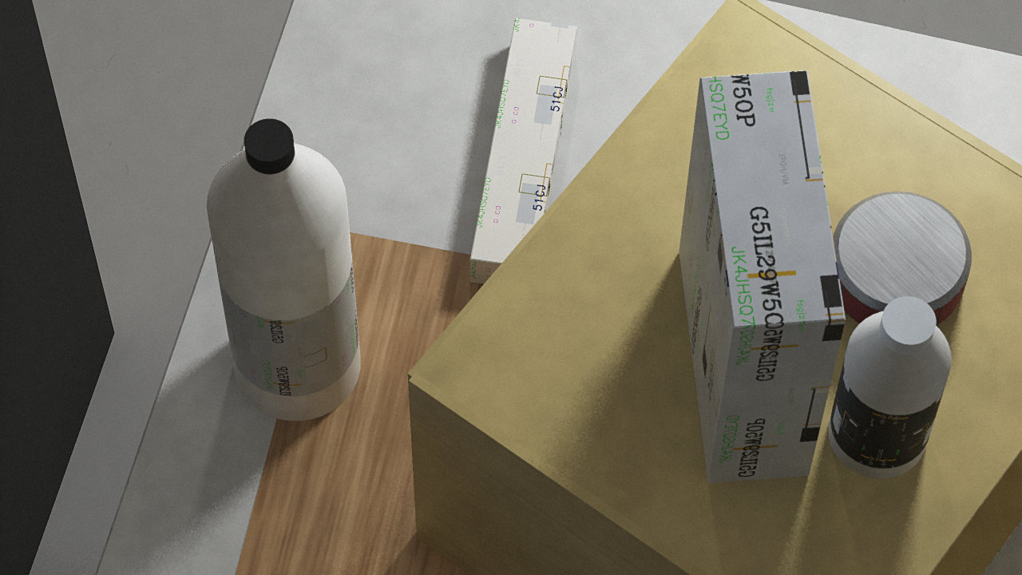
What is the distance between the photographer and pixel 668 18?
2234 mm

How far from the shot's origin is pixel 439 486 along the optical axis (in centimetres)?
193.2

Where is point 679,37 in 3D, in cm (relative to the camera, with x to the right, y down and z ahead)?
(12.4, -18.5, 222.6)

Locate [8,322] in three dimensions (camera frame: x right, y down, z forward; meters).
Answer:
(-0.449, 0.031, 2.699)

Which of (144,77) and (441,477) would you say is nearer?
(441,477)

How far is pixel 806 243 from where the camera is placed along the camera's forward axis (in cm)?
163.0

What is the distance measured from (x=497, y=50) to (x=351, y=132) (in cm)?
12.7

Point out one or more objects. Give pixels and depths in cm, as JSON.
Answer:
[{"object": "bottle", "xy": [286, 275], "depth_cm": 188.8}, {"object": "can", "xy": [901, 255], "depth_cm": 182.3}]

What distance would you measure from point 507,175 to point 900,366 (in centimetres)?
51.1

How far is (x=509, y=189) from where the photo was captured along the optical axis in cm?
212.6

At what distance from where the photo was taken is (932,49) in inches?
87.51

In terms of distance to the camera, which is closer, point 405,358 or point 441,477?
point 441,477

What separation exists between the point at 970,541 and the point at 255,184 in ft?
1.824

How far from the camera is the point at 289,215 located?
6.089 feet

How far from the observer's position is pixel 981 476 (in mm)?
1795

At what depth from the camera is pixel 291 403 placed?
2056mm

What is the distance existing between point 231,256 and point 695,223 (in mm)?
311

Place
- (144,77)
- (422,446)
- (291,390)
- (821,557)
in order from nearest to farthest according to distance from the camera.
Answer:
(821,557) < (422,446) < (291,390) < (144,77)
